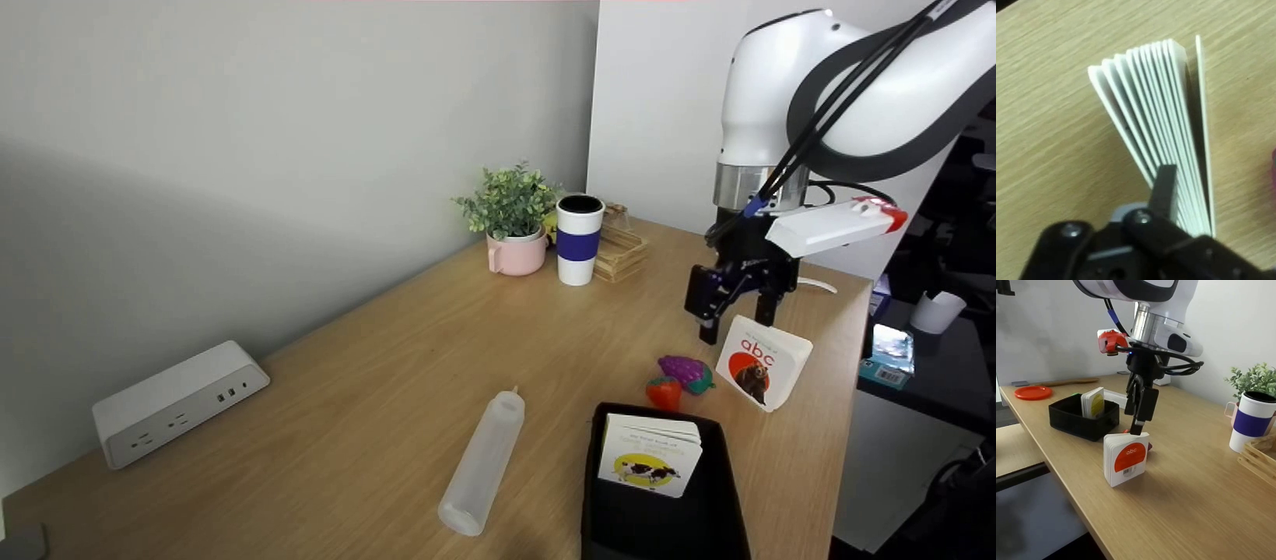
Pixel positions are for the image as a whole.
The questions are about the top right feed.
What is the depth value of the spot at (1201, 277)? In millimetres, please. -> 85 mm
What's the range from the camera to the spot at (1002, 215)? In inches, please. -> 11.8 in
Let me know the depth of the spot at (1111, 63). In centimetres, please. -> 17.0 cm
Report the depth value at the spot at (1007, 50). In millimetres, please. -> 276 mm
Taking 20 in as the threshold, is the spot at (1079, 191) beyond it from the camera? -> Nope
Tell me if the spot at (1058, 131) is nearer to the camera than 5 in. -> Nope
